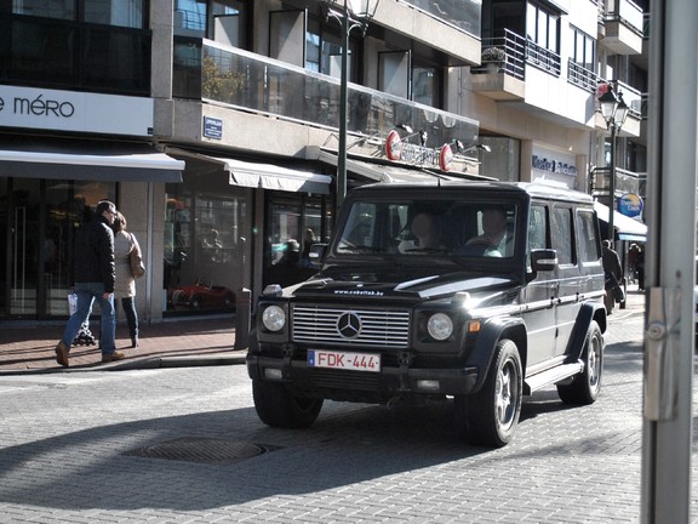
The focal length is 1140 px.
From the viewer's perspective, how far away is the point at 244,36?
22.8 m

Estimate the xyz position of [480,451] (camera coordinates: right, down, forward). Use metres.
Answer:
(0.98, 1.41, 8.46)

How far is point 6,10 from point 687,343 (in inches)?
663

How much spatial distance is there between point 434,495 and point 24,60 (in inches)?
531

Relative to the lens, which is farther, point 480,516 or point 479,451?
point 479,451

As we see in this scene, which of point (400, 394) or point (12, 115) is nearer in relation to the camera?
point (400, 394)

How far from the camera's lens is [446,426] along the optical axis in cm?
962

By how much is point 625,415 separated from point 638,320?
15579mm

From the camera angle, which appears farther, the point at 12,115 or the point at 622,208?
the point at 622,208

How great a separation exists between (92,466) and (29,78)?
39.1 ft

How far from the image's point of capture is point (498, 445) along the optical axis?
337 inches

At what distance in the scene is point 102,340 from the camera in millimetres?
14322

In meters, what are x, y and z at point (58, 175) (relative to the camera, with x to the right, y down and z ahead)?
(-4.33, -1.29, 17.01)

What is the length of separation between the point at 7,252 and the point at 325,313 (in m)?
11.7

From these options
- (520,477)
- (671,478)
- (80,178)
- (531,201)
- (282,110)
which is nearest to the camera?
(671,478)

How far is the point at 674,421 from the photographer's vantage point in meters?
3.27

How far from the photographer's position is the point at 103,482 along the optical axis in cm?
715

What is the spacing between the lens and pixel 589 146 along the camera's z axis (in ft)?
141

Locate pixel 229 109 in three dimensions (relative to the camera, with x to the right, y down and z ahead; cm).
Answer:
(-216, -275, 2056)

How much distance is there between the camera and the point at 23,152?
1705cm

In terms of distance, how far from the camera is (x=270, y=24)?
76.8 feet

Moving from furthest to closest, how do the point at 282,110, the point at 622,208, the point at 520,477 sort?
the point at 622,208 > the point at 282,110 > the point at 520,477

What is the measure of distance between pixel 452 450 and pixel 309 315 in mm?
1475
